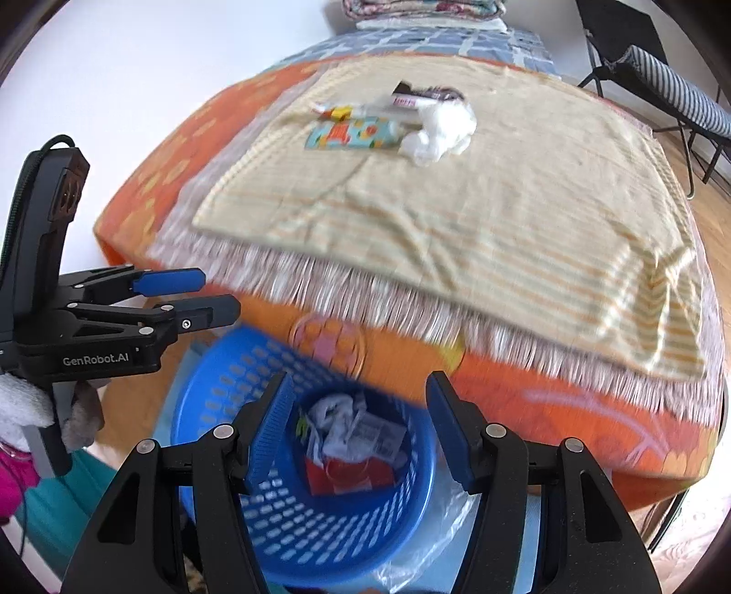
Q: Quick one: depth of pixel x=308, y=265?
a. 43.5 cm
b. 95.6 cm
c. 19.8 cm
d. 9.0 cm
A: c
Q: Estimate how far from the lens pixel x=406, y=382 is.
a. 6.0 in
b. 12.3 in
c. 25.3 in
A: a
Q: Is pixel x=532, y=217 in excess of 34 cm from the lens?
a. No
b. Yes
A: a
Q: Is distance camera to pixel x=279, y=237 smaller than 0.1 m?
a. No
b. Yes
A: a
